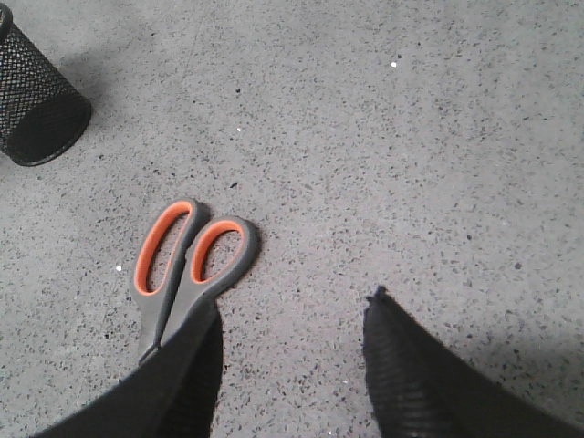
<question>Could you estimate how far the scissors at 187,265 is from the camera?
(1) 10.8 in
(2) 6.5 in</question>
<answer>1</answer>
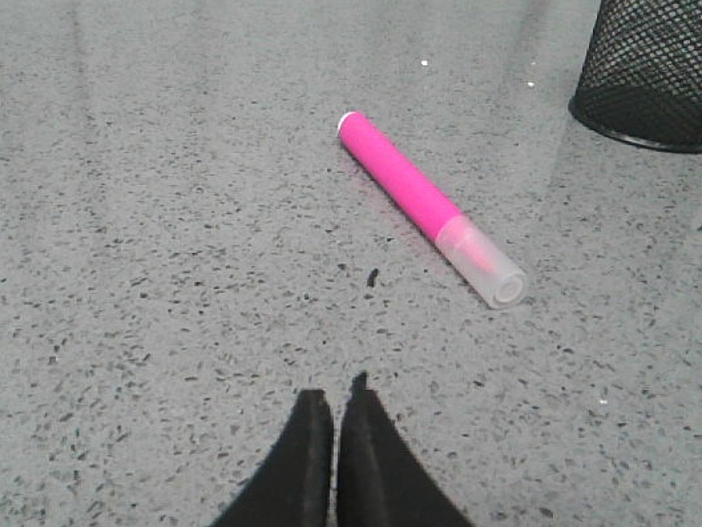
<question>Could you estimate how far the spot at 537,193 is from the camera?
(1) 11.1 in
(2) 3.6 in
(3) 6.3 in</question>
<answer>1</answer>
